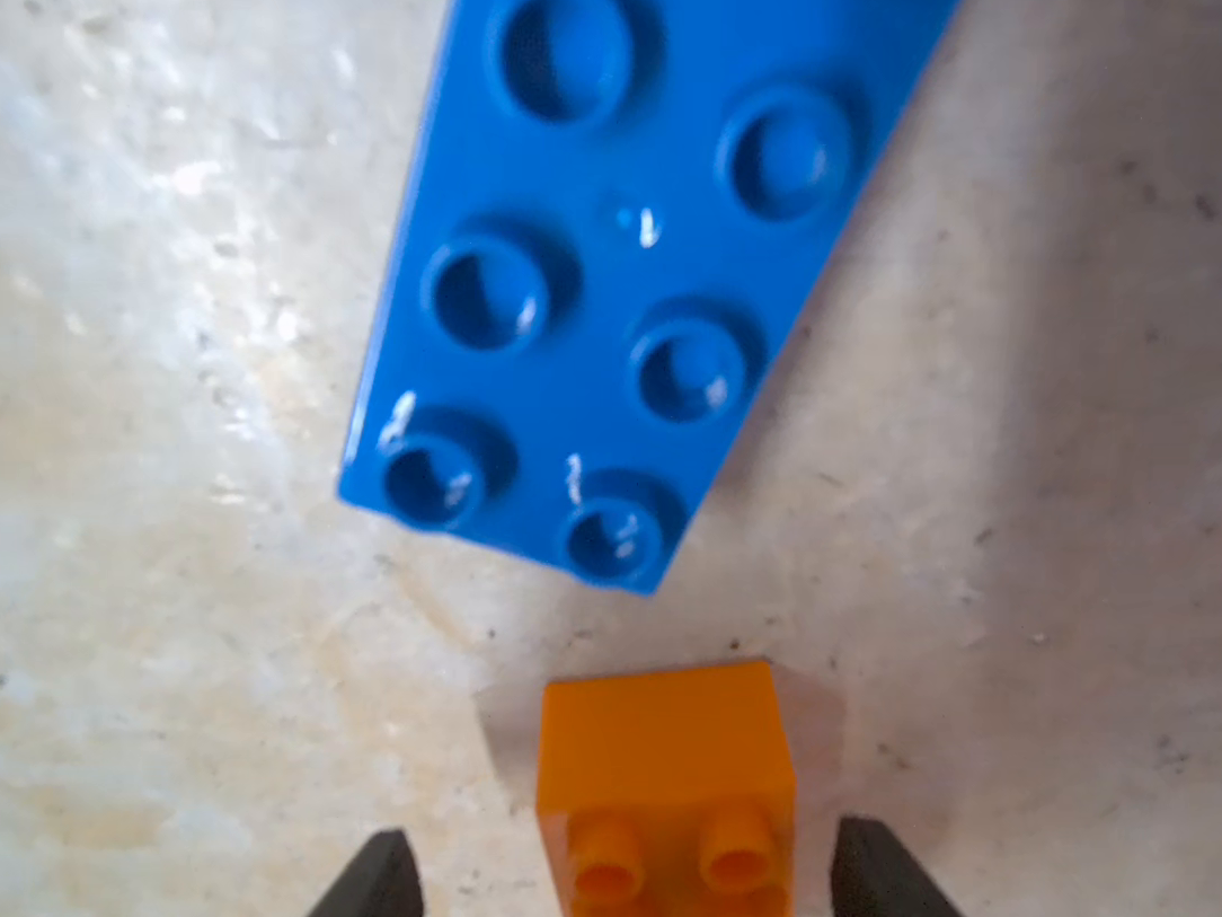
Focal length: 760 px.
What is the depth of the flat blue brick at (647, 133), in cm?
5.5
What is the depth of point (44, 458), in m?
0.089
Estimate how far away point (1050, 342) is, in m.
0.086
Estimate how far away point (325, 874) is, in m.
0.131
